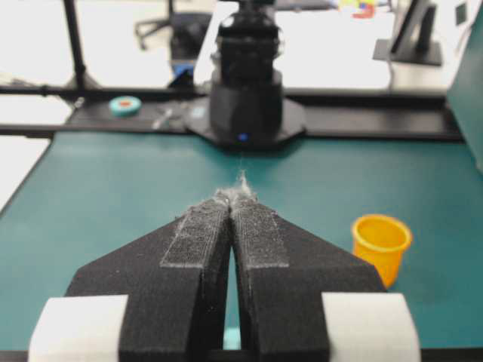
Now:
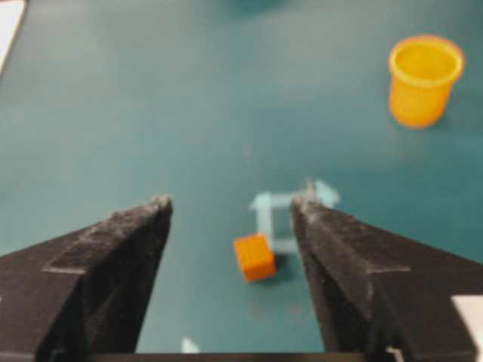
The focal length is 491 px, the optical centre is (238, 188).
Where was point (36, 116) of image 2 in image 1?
[39, 231]
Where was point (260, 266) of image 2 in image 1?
out of view
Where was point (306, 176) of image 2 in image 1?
hidden
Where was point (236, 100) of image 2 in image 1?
hidden
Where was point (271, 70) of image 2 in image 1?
hidden
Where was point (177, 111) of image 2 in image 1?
hidden
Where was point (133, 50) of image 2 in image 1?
[137, 193]
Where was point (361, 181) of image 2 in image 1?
hidden
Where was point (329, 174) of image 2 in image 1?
hidden
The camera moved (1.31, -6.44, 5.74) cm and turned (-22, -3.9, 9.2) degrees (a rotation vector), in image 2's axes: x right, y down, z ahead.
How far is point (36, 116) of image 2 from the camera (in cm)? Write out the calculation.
Match in image 1: (39, 231)
Lens distortion: small
Corrected for the turn = (39, 231) rotated by (22, 3.9, -9.2) degrees = (66, 70)
Parallax in y = 70 − 116 = -46 px
Pixels from centre = 70 − 188 = -118 px
Depth = (focal length × move down − pixels from centre × move ahead) ÷ parallax = (491 × (-6.44) − (-118) × 5.74) ÷ (-46) = (-3162.04 − (-677.32)) ÷ (-46) = -2484.72 ÷ (-46) = 54.0 cm
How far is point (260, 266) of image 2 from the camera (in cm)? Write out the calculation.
Match in image 1: out of view, so can't triangulate
Depth by eye ≈ 37.4 cm
